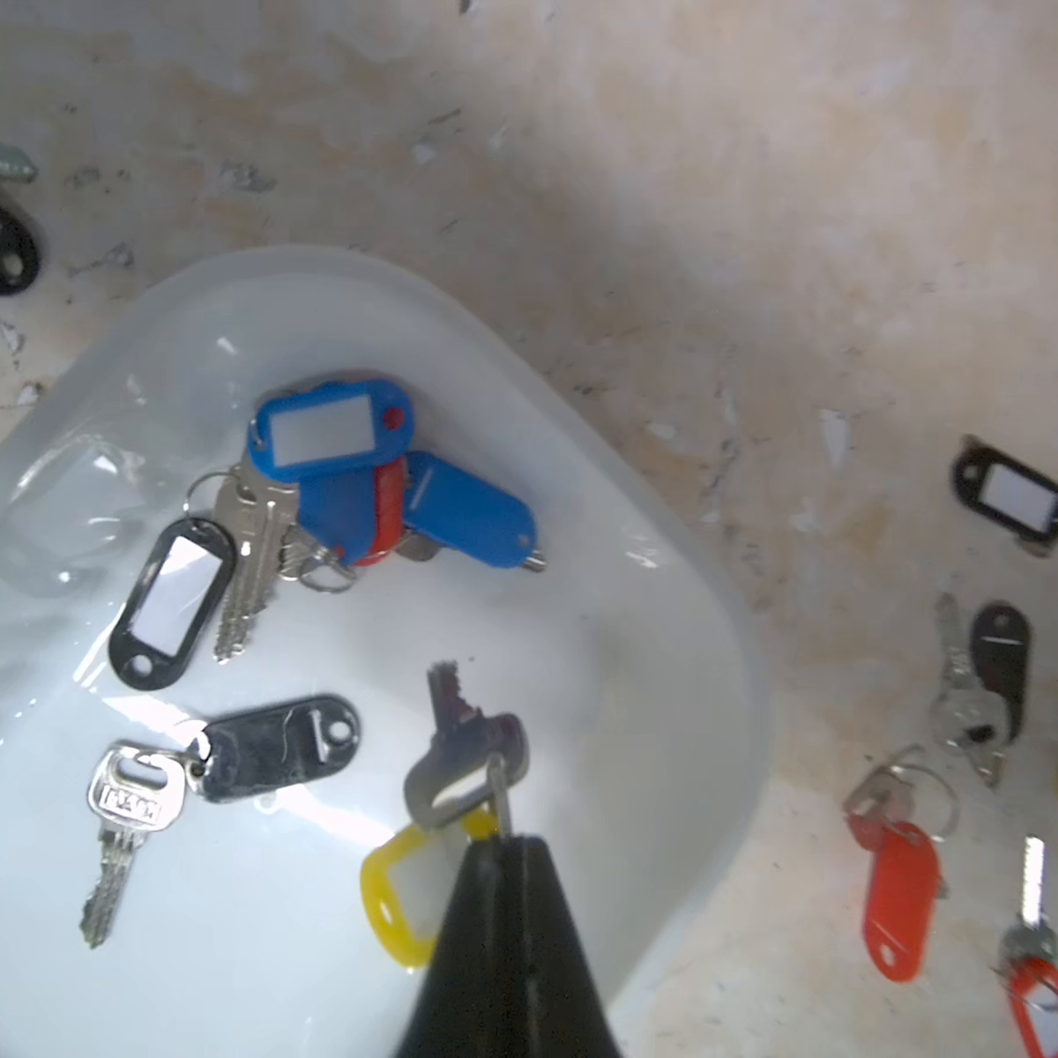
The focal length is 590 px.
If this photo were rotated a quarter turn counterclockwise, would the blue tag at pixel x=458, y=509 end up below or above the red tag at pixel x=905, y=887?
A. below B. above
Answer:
A
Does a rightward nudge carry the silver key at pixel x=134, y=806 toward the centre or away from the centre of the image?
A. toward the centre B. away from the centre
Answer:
A
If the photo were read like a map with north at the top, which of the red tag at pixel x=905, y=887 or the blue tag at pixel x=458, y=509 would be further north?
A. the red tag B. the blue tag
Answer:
B
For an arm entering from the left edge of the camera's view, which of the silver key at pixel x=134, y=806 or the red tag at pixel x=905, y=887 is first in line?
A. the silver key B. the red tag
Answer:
A
